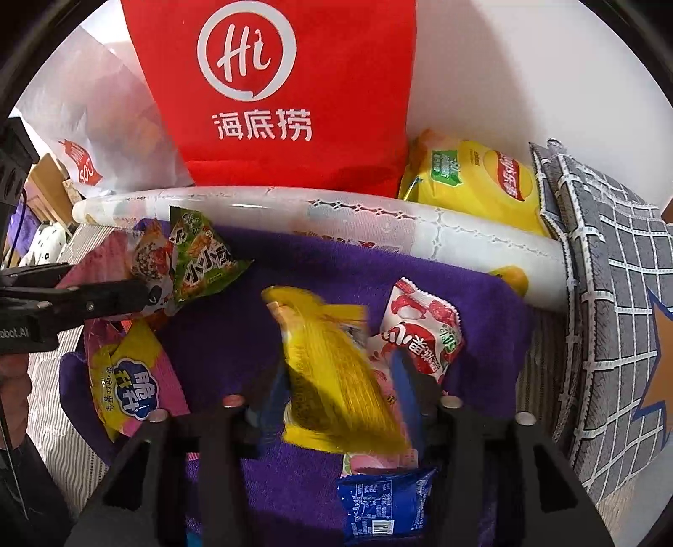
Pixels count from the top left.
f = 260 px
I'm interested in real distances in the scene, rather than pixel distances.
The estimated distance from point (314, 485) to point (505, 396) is 12.4 cm.
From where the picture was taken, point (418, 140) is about 22.5 cm away.
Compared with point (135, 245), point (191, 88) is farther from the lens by 2.7 cm.
